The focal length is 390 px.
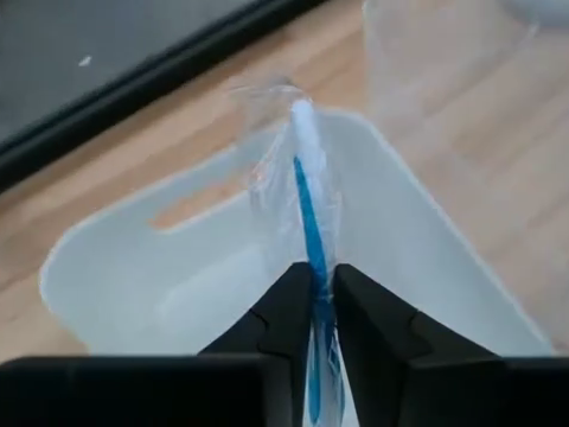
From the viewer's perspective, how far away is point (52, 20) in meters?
1.566

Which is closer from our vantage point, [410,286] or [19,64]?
[410,286]

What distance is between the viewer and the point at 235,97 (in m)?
0.267

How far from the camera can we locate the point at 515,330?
0.187 metres

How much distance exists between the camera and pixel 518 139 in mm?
232

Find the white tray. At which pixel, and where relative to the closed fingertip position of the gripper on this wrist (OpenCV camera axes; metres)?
(191, 273), offset (-0.061, 0.012, 0.098)

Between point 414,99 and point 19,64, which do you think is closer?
point 414,99

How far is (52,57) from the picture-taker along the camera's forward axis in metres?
1.474

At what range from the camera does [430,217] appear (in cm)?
21.6

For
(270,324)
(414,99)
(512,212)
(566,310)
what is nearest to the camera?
(270,324)

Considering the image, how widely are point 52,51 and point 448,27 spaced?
165.4 centimetres

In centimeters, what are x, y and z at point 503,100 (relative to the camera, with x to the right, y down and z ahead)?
(14.1, -7.3, 24.5)

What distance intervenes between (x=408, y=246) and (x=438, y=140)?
7.4 centimetres

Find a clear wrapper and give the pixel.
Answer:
[307,203]

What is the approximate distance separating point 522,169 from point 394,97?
8.9cm

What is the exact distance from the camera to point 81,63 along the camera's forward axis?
144.2 centimetres

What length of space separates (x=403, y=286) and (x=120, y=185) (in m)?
0.182

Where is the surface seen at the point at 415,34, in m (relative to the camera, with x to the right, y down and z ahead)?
(0.095, -0.129, 0.276)

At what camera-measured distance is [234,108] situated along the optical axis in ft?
0.863
